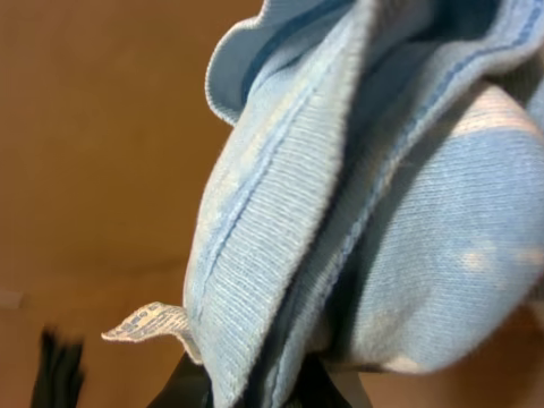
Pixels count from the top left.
Q: Of the spot at pixel 201,166 and the spot at pixel 307,219, which has the smaller depth?
A: spot at pixel 307,219
Q: Find the distance between the spot at pixel 11,266 and the camera. I need it in cm.
A: 67.0
Q: Which sits closer to the camera, the spot at pixel 533,341 or the spot at pixel 52,342, in this frame?
A: spot at pixel 533,341
Q: Between the spot at pixel 183,373 and the spot at pixel 533,341, how far is it in cm?
A: 35.2
Q: The spot at pixel 11,266 and the spot at pixel 339,232: distance in cm?
A: 79.7
Q: What's the length of the vector from the spot at pixel 201,166 to the spot at pixel 52,342 in cm?
A: 55.7
Q: The spot at pixel 339,232 is how far from the camera in cm?
A: 7.0
